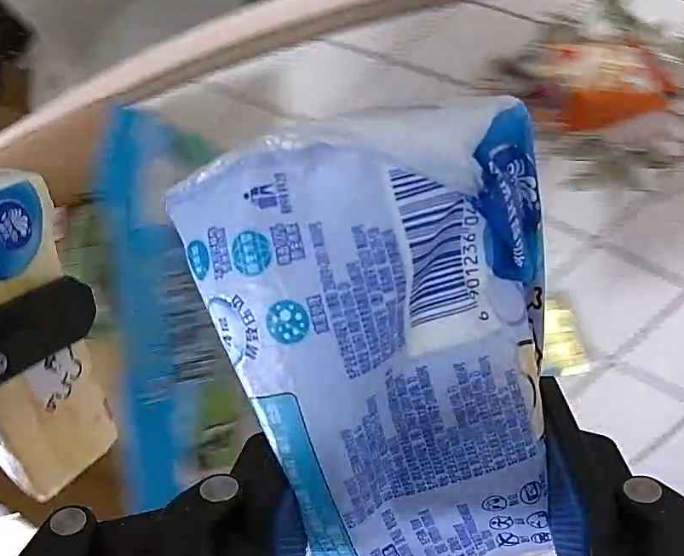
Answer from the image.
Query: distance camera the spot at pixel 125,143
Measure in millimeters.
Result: About 264 millimeters.
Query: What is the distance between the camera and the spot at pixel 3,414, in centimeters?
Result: About 14.3 centimeters.
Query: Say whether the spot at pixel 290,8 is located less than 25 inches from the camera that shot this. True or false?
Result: True.
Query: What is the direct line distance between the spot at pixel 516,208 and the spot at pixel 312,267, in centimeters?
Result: About 3.6 centimeters.
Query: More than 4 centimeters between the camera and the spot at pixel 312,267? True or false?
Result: True.
